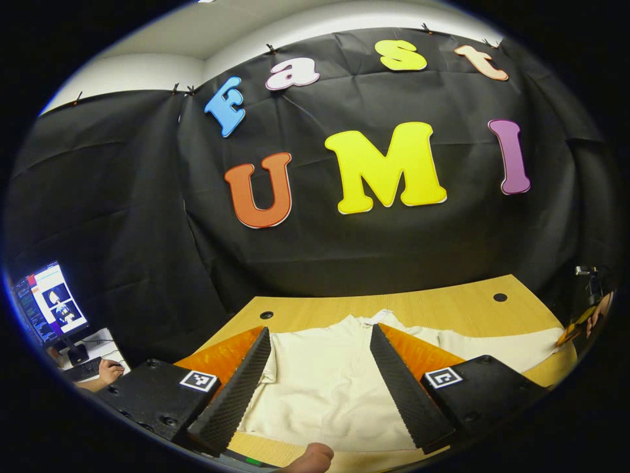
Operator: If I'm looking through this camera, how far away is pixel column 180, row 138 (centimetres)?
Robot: 78.2 cm
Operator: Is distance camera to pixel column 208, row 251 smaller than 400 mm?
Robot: no
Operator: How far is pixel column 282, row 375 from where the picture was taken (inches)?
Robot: 15.2 in
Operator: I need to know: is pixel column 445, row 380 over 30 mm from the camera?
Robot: yes
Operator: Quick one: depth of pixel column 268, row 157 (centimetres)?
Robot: 71.1 cm
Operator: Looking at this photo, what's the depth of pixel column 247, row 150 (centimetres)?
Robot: 73.4 cm
